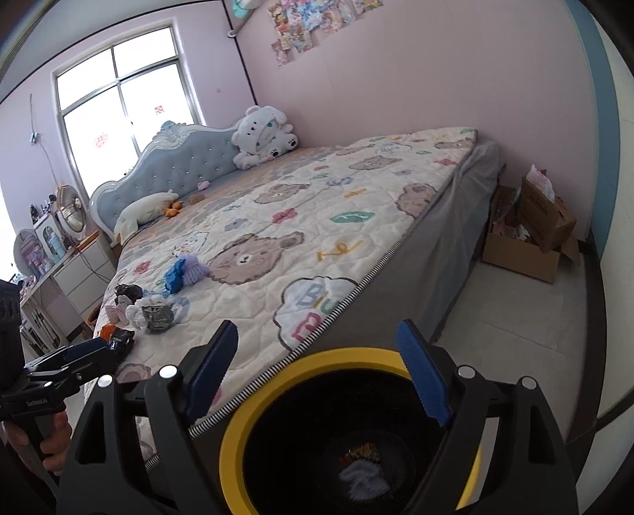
The point at (504, 331) lies at roughly 28 inches from the camera.
The distance from the camera to the point at (287, 139) minus the distance to the point at (448, 205) comes out to 64 inches.
Of the pair the point at (492, 400) and the point at (352, 153), the one farther out is the point at (352, 153).
The camera sees the point at (341, 256) at a depth of 17 inches.
